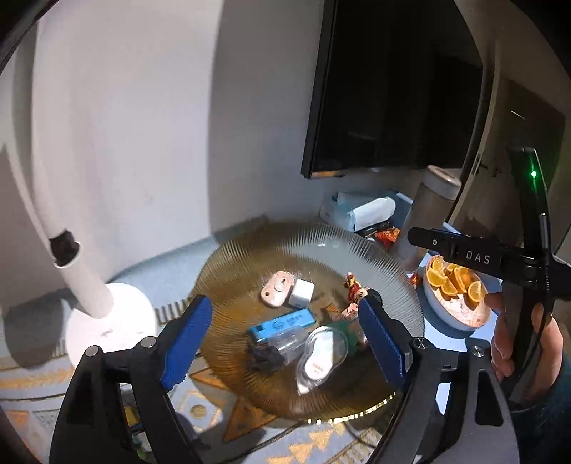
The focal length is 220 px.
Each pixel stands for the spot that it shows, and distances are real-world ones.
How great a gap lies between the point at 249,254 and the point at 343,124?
211 millimetres

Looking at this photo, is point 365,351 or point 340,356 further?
point 365,351

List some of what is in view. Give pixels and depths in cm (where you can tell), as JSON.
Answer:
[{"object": "clear blister pack", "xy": [321, 353]}, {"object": "flat blue box", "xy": [282, 327], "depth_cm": 24.5}, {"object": "small figurine", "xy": [353, 286], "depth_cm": 29.1}, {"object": "ribbed amber glass plate", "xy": [250, 246]}, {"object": "white cube", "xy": [302, 293], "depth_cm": 28.4}]

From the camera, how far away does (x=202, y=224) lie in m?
0.334

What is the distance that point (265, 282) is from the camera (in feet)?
1.030

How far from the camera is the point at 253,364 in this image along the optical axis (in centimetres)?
21.1

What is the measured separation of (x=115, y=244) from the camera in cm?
25.4

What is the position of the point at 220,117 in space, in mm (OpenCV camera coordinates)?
(-82, -158, 249)

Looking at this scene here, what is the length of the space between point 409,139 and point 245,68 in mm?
307

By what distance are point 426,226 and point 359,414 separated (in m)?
0.306

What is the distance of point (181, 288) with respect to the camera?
294 mm

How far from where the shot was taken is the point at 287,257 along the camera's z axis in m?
0.336

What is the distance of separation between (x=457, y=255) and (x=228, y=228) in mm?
332

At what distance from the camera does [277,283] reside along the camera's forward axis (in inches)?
12.07

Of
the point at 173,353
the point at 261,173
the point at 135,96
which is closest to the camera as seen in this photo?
the point at 173,353

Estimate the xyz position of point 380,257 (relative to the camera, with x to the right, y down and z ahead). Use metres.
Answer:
(0.144, 0.028, 0.301)

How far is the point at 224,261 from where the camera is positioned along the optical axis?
0.883ft

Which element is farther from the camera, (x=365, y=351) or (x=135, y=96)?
(x=365, y=351)
